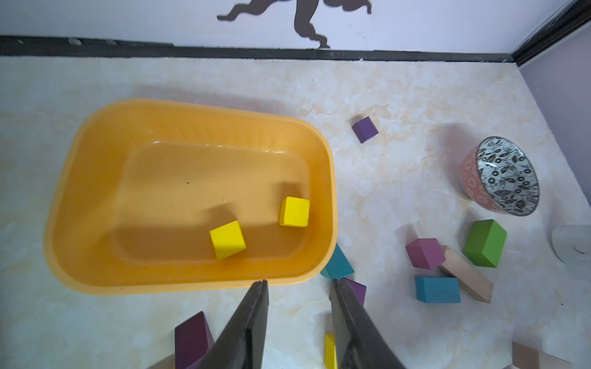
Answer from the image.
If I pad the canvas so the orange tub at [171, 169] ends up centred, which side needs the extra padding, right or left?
left
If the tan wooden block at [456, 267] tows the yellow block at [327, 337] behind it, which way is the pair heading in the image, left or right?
right
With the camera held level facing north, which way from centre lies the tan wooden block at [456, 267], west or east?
east
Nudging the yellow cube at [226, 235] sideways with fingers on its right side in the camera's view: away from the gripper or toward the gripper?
away from the gripper
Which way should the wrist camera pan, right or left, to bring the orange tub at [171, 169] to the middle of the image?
left
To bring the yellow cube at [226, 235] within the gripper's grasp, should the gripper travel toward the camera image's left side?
yes
